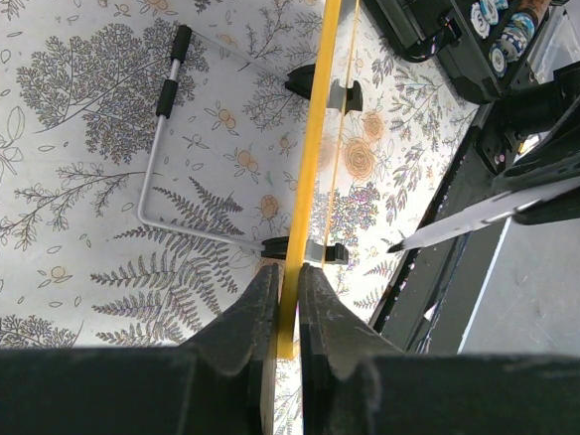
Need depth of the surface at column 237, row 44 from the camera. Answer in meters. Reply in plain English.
The surface at column 237, row 44 has a depth from the camera of 0.350 meters.
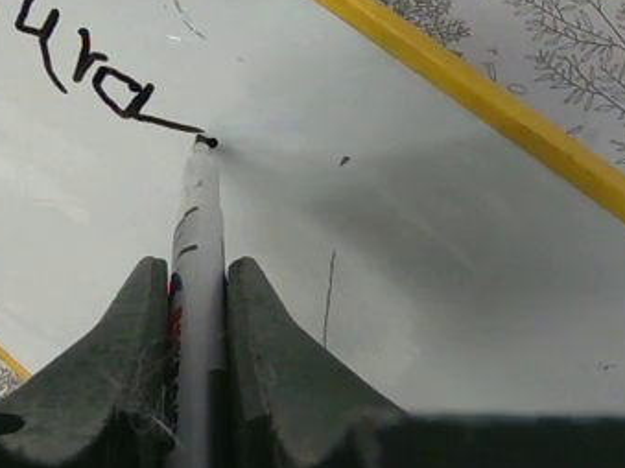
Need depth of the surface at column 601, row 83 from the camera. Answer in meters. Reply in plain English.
The surface at column 601, row 83 has a depth from the camera of 0.339 meters.
